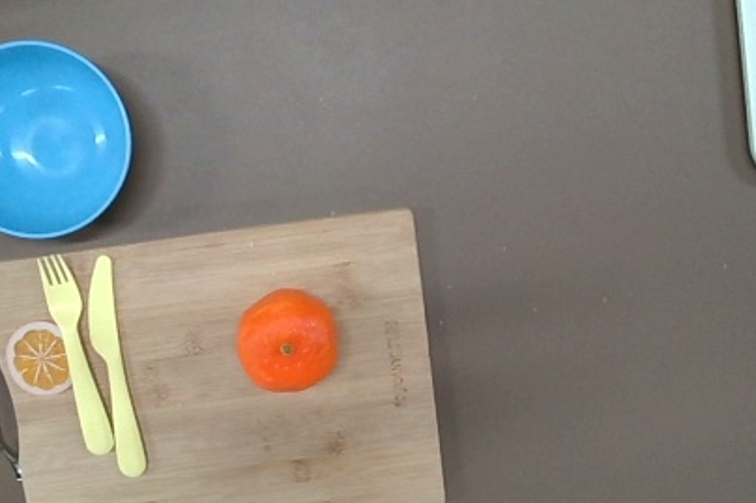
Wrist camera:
**Question:** Which half of the picture would contain the blue bowl at 30,133, right or left, after a flip that keeps the top and bottom edges where they are?
**Answer:** Right

**Question:** Centered and lined up on top of the blue bowl at 30,133, would the orange at 289,348 extend past both ends of it?
**Answer:** No

